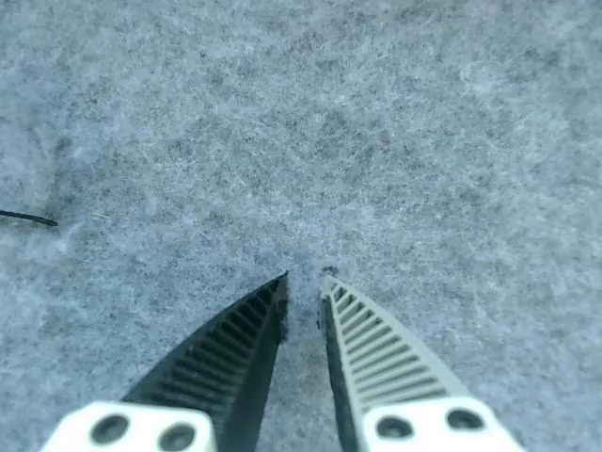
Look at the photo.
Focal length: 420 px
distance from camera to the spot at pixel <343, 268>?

133 millimetres.

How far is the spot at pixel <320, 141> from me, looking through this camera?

135 millimetres.

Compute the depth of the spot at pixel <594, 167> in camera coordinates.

126 millimetres.

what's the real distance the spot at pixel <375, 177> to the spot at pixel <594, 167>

64 millimetres.

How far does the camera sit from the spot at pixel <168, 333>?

138 millimetres.

